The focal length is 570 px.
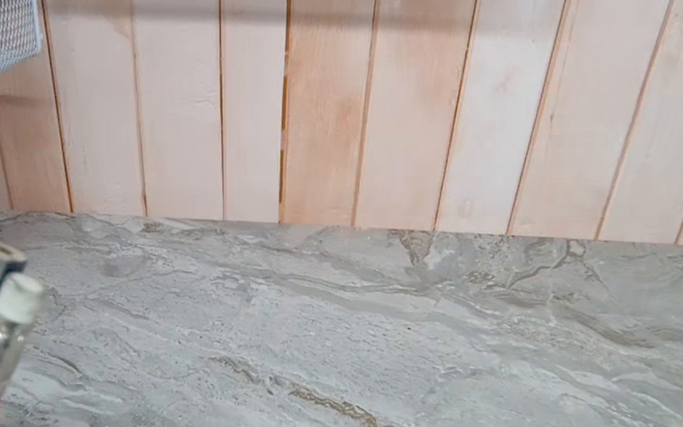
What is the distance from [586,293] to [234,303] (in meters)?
0.253

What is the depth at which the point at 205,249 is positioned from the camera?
437 mm

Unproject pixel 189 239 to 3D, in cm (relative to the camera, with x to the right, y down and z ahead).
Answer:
(-12.4, 2.1, 44.6)

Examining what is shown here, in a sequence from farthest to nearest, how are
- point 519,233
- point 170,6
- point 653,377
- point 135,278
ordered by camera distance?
point 519,233 → point 170,6 → point 135,278 → point 653,377

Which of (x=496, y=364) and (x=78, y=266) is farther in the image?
(x=78, y=266)

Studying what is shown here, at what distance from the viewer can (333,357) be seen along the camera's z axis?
33.9 cm

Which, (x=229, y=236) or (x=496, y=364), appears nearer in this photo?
(x=496, y=364)

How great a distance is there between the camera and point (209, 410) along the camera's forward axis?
0.289 metres

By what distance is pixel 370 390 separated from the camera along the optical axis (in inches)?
12.46

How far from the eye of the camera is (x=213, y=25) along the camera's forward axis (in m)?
0.440

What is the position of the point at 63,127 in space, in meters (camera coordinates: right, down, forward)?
(-0.232, -0.065, 0.457)

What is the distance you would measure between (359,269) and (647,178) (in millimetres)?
254

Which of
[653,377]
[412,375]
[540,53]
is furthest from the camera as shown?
[540,53]

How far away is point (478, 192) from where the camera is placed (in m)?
0.495

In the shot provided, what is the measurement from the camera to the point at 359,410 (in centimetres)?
30.3

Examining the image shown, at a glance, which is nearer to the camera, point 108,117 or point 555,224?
point 108,117

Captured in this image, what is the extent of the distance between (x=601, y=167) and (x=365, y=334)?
10.22 inches

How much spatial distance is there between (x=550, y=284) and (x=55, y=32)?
41.4 centimetres

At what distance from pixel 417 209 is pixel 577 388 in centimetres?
19.6

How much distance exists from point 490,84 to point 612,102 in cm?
9.6

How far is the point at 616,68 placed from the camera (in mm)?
477

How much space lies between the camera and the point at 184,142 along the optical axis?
46.6 cm

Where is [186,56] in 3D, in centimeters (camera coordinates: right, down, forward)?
(-12.2, -11.1, 44.5)
